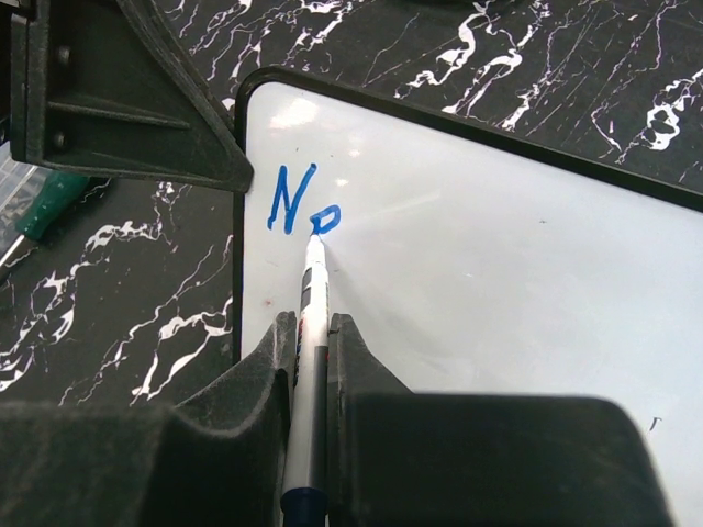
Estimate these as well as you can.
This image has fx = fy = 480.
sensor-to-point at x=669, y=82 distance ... 37.4 cm
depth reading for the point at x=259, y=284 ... 23.1 cm
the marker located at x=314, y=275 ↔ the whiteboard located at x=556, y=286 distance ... 8.5 cm
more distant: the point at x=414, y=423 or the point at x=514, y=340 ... The point at x=514, y=340
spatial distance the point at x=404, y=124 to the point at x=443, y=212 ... 3.4 cm
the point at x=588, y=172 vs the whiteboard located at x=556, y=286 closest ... The point at x=588, y=172
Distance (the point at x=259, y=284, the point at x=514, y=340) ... 11.9 cm
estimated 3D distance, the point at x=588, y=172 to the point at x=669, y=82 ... 31.1 cm
